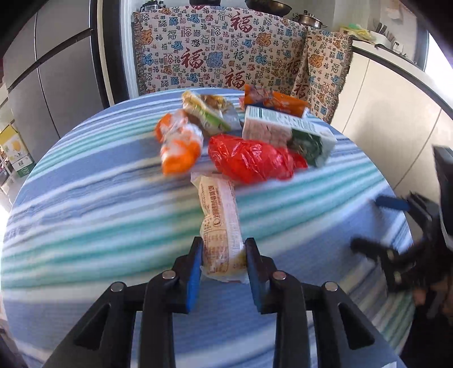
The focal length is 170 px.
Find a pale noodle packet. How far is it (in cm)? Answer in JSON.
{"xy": [219, 226], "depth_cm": 12.0}
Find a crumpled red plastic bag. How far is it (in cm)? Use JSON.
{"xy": [249, 161], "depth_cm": 13.1}
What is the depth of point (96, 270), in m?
0.109
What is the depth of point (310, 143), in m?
0.183
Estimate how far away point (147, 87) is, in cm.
73.6
